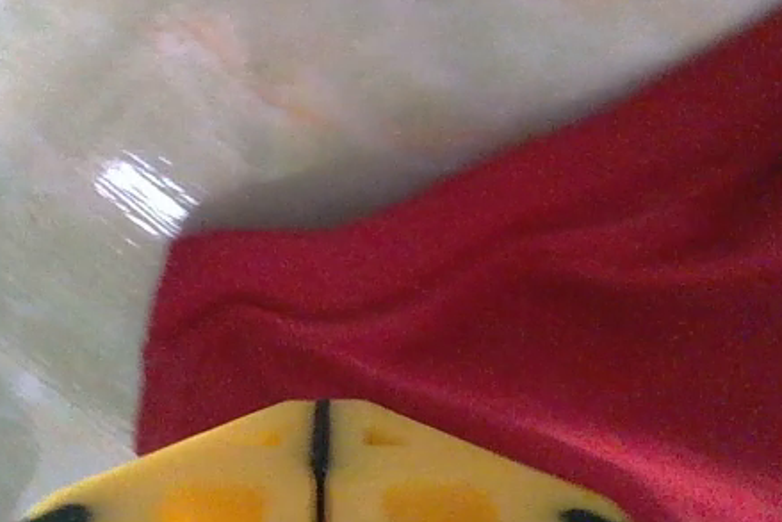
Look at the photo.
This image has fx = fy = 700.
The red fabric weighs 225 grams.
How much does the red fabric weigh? 225 grams
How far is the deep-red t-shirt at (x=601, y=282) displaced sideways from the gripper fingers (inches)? 2.1 in right
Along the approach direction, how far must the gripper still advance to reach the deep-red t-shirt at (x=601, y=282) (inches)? 1.6 in
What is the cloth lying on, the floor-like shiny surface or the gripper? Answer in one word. Surface
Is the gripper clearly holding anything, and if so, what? Nothing clearly held
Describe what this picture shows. A yellow gripper with a dark line down its middle is seen over a rumpled red piece of fabric on a shiny, pale, marbled surface.
